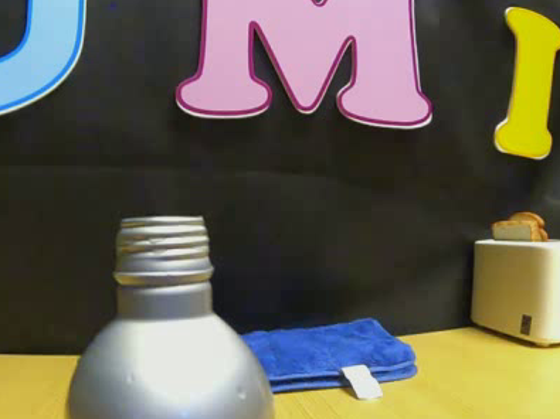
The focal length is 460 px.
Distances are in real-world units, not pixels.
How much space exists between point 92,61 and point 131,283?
1.360ft

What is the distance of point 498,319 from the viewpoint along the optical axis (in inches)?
23.36

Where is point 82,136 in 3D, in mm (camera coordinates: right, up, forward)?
(-206, 94, 448)

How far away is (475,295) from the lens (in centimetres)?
63.0

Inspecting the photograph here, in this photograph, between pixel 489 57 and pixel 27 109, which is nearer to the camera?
pixel 27 109

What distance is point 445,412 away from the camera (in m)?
0.375

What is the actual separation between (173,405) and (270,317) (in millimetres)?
442

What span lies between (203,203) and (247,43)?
0.214 m

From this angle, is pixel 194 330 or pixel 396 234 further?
pixel 396 234

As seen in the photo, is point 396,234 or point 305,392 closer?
point 305,392

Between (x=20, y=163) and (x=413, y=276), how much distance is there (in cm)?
51.5

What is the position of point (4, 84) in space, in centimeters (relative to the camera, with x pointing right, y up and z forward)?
(-28.3, 16.5, 40.6)

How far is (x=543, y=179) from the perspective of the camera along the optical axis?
25.42 inches

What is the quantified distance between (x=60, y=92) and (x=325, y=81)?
0.295m

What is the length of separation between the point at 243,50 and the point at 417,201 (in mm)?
306

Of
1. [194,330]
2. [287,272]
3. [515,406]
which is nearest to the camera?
[194,330]

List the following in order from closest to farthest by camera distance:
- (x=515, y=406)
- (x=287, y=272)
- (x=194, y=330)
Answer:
(x=194, y=330)
(x=515, y=406)
(x=287, y=272)

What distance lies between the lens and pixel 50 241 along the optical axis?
454mm

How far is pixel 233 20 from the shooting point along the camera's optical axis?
478mm

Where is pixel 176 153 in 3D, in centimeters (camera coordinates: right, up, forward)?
(-11.1, 7.1, 48.3)

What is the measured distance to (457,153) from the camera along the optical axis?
59.3cm

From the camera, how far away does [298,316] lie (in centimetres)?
53.8

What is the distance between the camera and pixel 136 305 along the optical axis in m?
0.116
